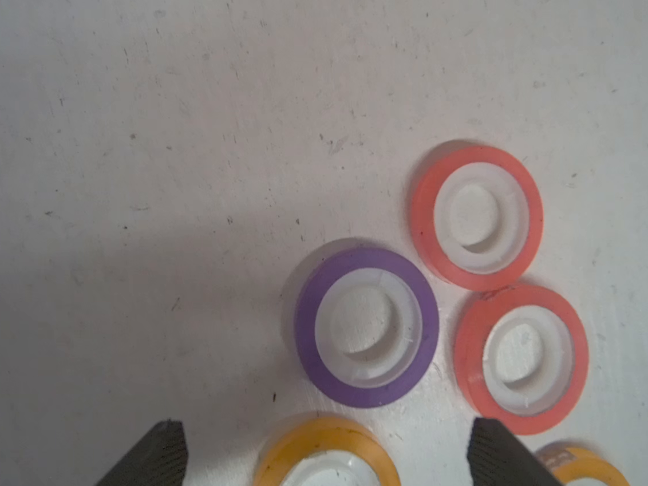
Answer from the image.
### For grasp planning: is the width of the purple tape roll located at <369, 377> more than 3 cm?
Yes.

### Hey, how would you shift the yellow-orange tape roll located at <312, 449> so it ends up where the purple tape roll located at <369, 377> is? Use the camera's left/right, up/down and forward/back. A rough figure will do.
Right by 2 cm / up by 2 cm / forward by 1 cm.

